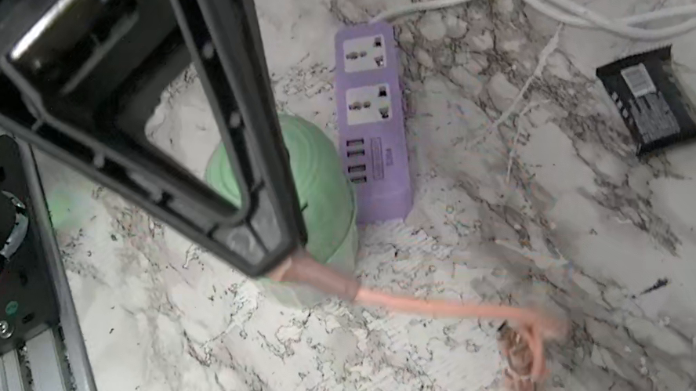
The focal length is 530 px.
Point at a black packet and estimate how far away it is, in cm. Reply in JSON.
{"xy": [639, 81], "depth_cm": 38.7}
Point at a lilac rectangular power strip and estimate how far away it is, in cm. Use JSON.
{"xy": [368, 81], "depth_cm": 42.0}
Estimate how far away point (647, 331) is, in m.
0.330
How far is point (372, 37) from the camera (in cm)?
44.0
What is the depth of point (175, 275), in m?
0.409
